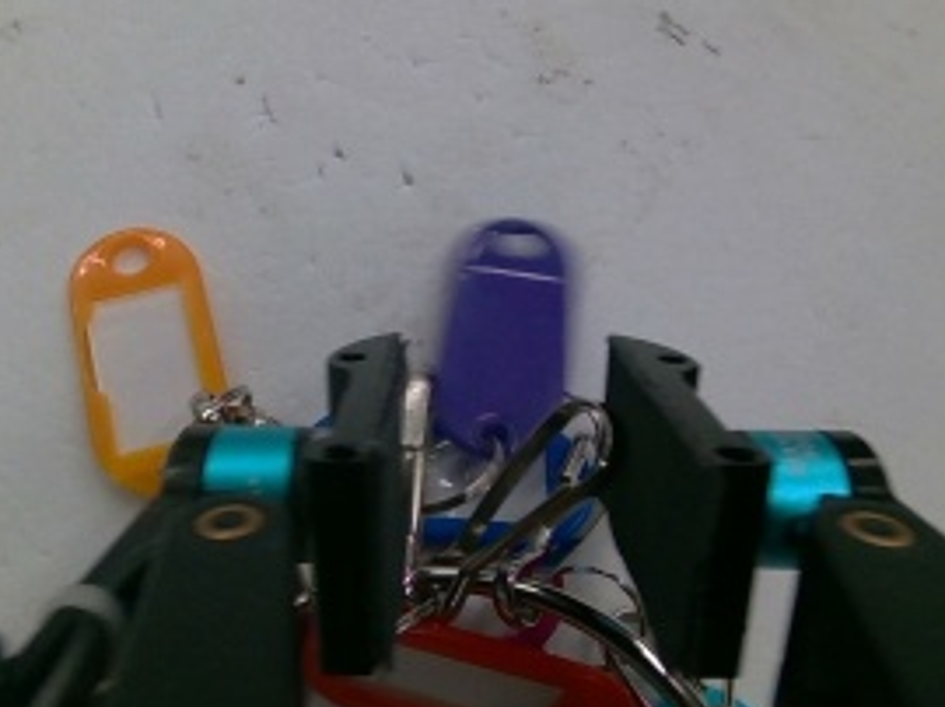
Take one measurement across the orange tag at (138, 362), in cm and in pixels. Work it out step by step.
True span ≈ 2.2 cm
Edges: (83, 372), (214, 349)
Apparent span = √((214 - 83)² + (372 - 349)²) = 133 px
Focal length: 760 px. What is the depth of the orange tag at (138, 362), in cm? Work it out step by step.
Distance from the camera = focal length × true span / apparent span = 760 × 2.2 / 133 = 12.6 cm
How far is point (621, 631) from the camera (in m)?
0.089
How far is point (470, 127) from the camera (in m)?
0.154
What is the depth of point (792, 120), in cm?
16.6
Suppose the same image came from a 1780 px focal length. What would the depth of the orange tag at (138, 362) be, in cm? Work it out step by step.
Distance from the camera = focal length × true span / apparent span = 1780 × 2.2 / 133 = 29.4 cm
